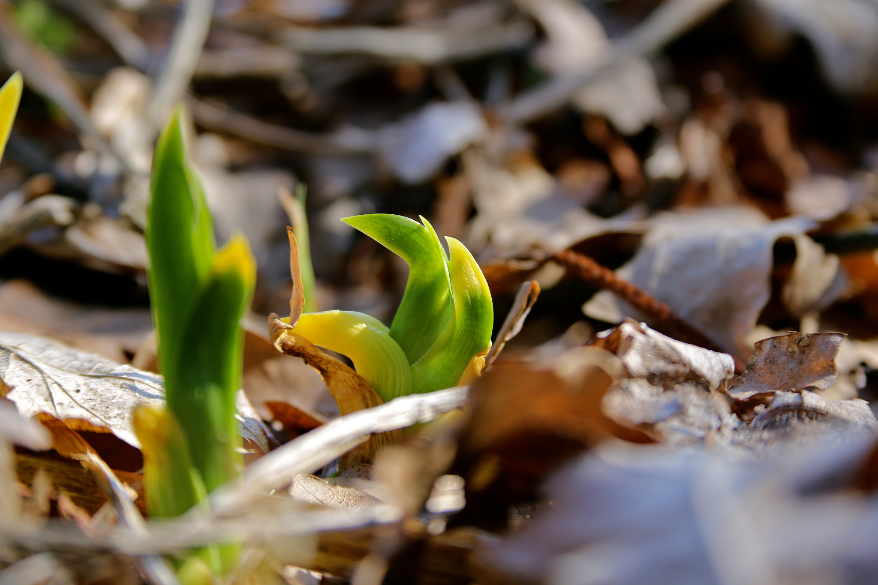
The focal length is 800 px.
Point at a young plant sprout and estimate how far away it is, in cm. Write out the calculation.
Position in the image: (419, 318)
Edge pixels: (363, 376), (465, 247)
Apparent span = sqrt((465 - 363)**2 + (376 - 247)**2) = 164 px
Real span ~ 3.4 cm
Distance from the camera = focal length * real span / apparent span = 800 * 3.4 / 164 = 16.6 cm
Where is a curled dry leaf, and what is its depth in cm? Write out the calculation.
Position in the image: (706, 270)
Edge pixels: (583, 307), (811, 224)
Apparent span = sqrt((811 - 583)**2 + (307 - 224)**2) = 243 px
Real span ~ 7.1 cm
Distance from the camera = focal length * real span / apparent span = 800 * 7.1 / 243 = 23.4 cm
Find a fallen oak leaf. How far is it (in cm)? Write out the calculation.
Position in the image: (534, 427)
Edge pixels: (455, 518), (609, 353)
Apparent span = sqrt((609 - 455)**2 + (518 - 353)**2) = 226 px
Real span ~ 3.8 cm
Distance from the camera = focal length * real span / apparent span = 800 * 3.8 / 226 = 13.5 cm
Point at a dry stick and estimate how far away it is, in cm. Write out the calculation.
Position in the image: (333, 443)
Edge pixels: (210, 499), (464, 387)
Apparent span = sqrt((464 - 210)**2 + (499 - 387)**2) = 278 px
Real span ~ 4.7 cm
Distance from the camera = focal length * real span / apparent span = 800 * 4.7 / 278 = 13.5 cm
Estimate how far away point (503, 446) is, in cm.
13.8
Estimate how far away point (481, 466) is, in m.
0.141
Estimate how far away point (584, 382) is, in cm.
13.3
